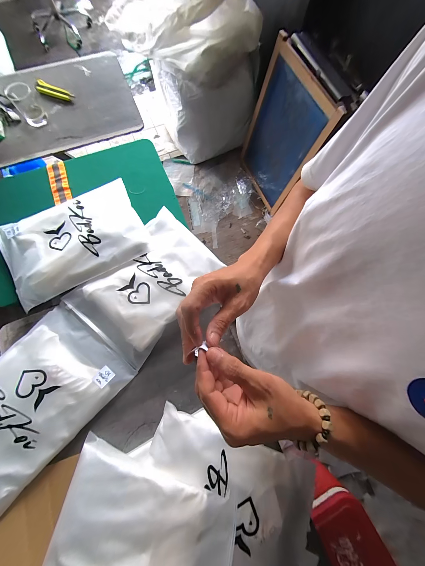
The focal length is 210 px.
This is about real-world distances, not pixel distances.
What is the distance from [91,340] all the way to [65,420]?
173mm

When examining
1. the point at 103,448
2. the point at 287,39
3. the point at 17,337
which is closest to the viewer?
the point at 103,448

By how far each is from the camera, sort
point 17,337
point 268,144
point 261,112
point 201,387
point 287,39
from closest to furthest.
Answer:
1. point 201,387
2. point 17,337
3. point 287,39
4. point 261,112
5. point 268,144

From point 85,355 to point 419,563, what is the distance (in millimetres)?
1825

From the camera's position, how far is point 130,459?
436mm

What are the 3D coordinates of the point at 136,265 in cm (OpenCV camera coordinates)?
(-20.2, -4.7, 55.9)

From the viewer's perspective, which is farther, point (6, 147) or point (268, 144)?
point (268, 144)

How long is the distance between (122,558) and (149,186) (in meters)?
0.847

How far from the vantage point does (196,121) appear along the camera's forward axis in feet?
4.421

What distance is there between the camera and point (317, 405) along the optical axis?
22.8cm

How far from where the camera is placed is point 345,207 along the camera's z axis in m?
0.214

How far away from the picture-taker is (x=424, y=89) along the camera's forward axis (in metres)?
0.174

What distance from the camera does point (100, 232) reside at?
0.561m

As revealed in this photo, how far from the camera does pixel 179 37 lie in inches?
39.69

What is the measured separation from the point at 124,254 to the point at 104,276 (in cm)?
7.7

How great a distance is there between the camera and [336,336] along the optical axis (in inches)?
9.47

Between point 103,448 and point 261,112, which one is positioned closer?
point 103,448

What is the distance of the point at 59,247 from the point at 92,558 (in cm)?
64.0

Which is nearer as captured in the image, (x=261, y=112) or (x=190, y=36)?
(x=190, y=36)

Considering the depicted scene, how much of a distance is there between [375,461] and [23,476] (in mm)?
626

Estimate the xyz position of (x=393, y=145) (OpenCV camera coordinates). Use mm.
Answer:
(155, -118, 180)

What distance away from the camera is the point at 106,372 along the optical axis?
50.1 centimetres

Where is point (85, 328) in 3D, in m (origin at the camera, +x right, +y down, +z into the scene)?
(-0.321, 0.115, 0.534)
